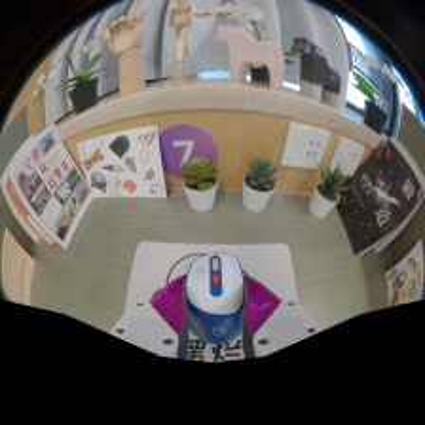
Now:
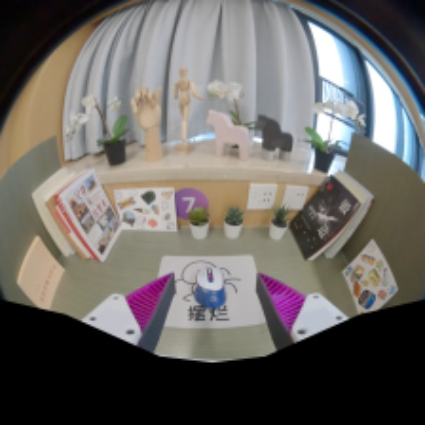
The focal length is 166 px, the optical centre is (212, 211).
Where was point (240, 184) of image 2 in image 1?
[273, 122]
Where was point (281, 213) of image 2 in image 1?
[335, 178]
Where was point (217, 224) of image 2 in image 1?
[231, 186]
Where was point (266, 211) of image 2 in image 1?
[308, 171]
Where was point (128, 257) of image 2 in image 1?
[93, 241]
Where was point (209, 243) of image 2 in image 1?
[218, 219]
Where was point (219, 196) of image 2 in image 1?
[236, 139]
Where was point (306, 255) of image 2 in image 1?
[356, 247]
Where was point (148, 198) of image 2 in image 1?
[120, 147]
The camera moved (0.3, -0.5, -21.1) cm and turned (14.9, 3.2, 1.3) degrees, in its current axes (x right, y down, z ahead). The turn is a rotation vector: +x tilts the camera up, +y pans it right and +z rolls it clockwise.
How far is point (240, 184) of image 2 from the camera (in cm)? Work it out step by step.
In image 1: (273, 122)
Lens distortion: too large to triangulate
Estimated depth ≈ 47.7 cm
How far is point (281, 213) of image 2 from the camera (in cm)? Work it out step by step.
In image 1: (335, 178)
Lens distortion: too large to triangulate
Estimated depth ≈ 47.7 cm
